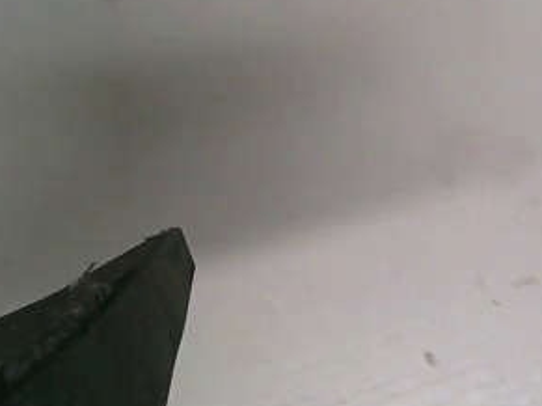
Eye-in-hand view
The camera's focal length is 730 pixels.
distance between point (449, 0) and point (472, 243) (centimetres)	8.7
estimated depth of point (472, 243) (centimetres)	25.2
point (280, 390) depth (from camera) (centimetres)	24.1
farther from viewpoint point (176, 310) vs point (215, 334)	point (215, 334)
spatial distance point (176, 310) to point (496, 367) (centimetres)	14.9
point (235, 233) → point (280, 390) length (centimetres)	5.2
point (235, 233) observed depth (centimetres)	23.9
